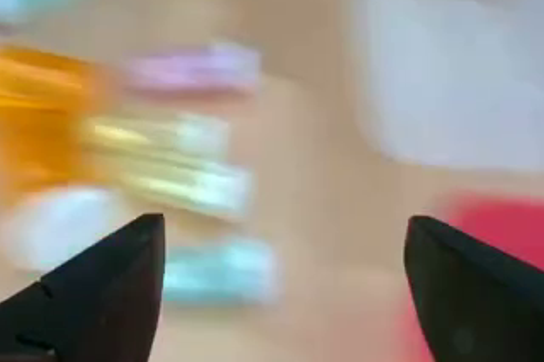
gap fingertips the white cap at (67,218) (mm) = 138
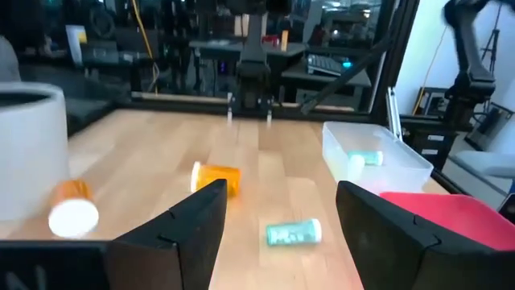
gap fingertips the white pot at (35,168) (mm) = 333
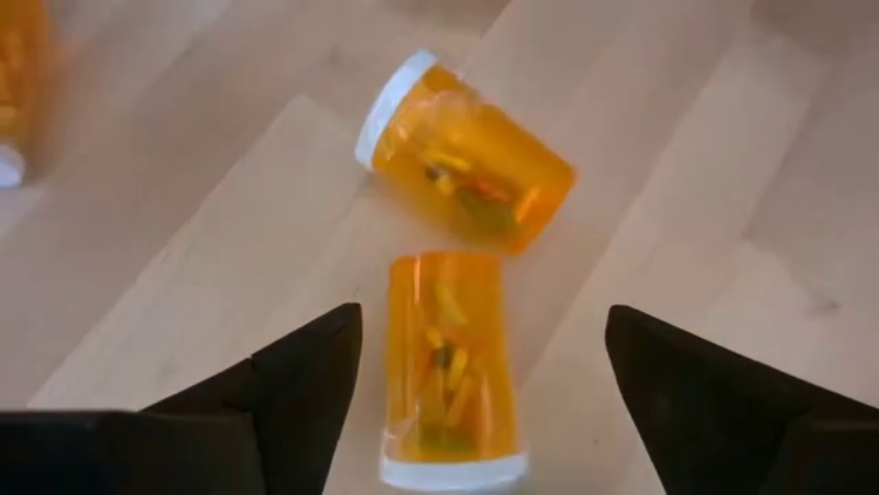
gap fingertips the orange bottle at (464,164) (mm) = 64
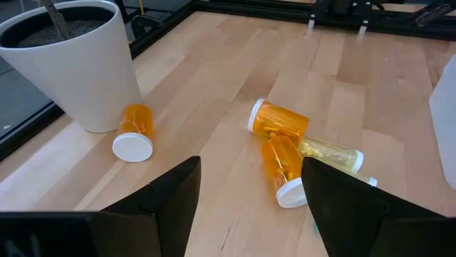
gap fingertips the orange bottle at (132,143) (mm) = 206
